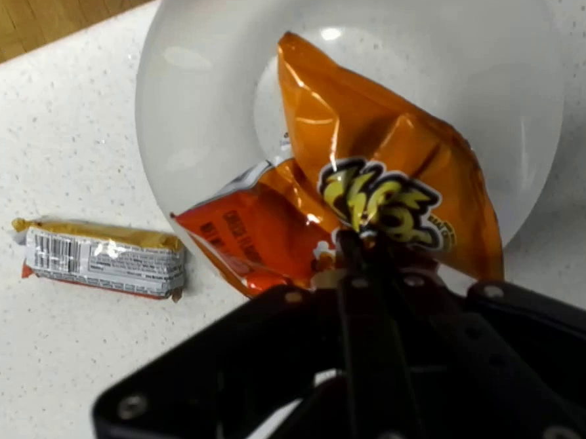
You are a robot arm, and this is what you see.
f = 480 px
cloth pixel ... no cloth visible
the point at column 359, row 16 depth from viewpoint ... 29 centimeters
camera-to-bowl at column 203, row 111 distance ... 28 centimeters
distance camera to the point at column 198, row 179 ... 27 centimeters
